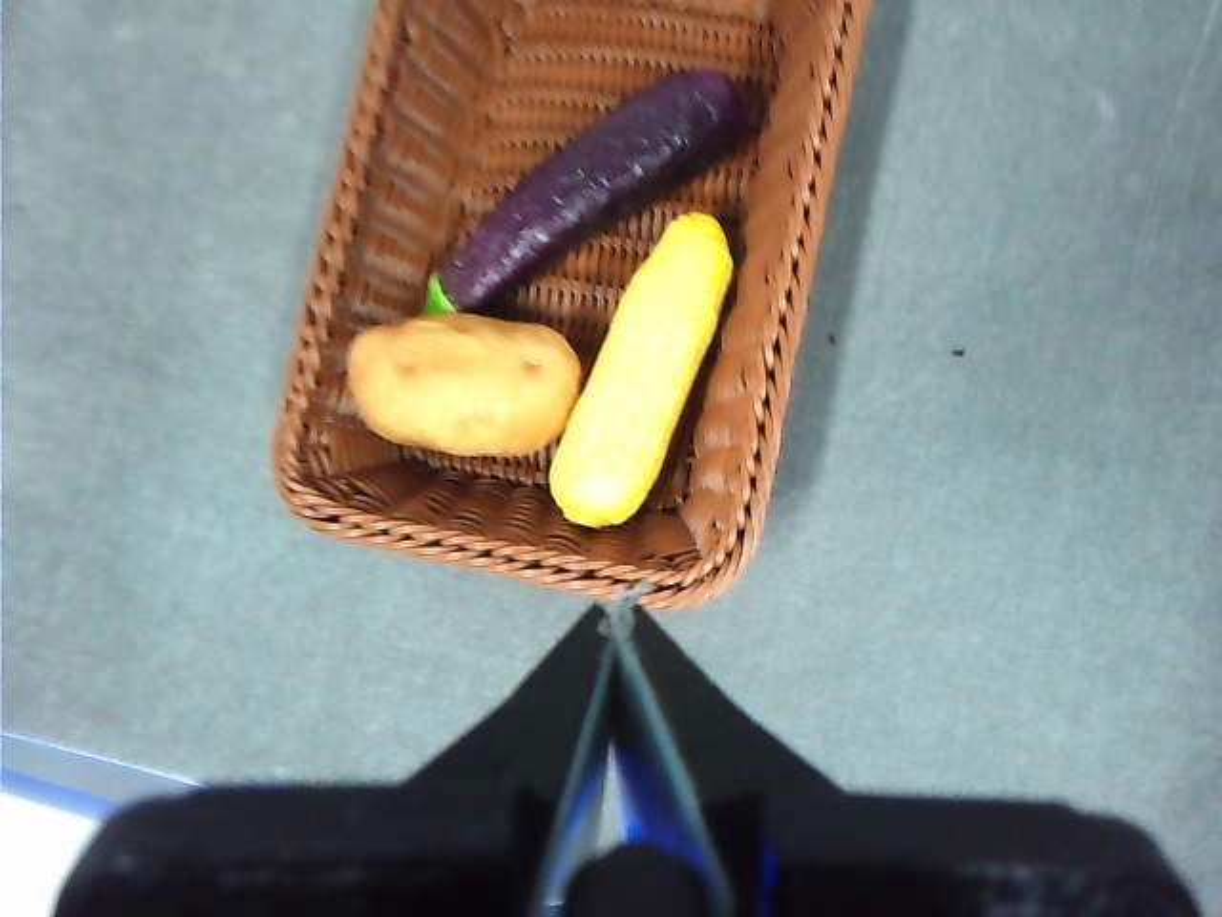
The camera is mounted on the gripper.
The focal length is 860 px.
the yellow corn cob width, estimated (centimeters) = 3.8
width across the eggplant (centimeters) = 3.4
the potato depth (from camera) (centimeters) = 32.4
